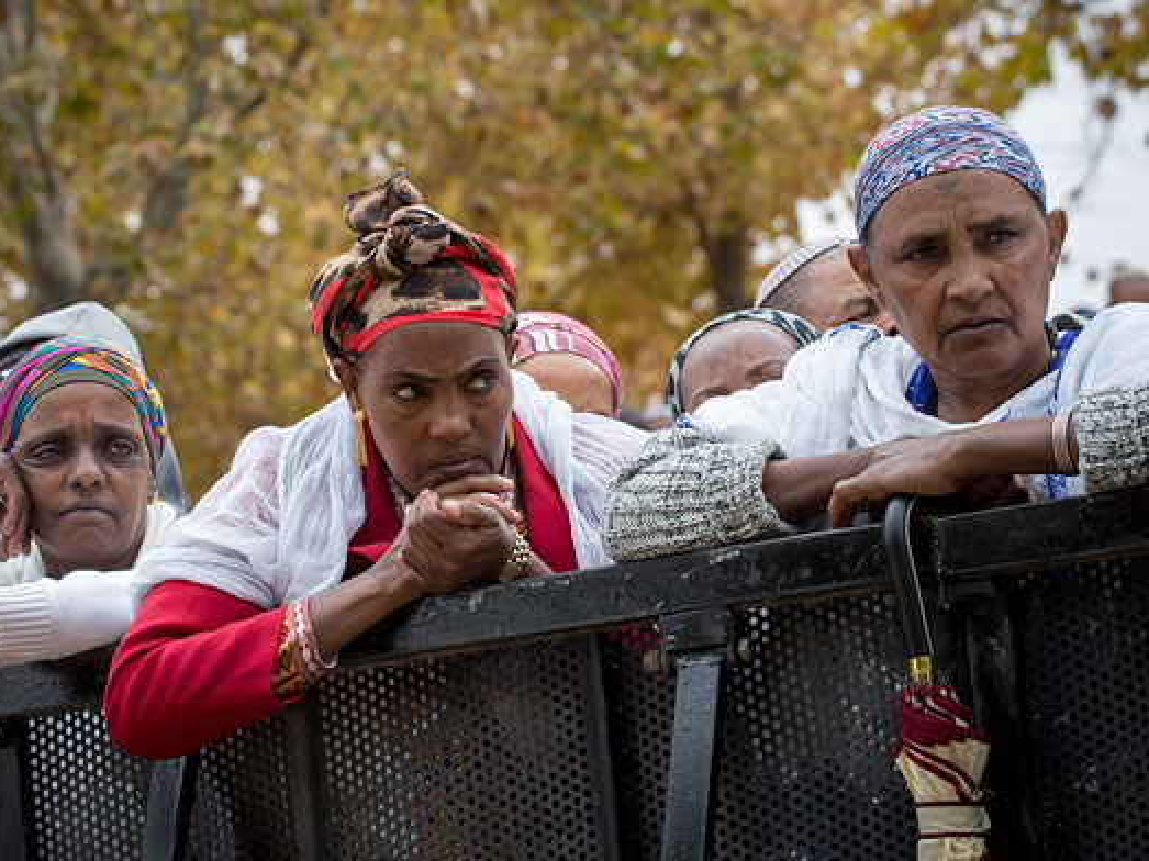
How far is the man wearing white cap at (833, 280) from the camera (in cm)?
451.2
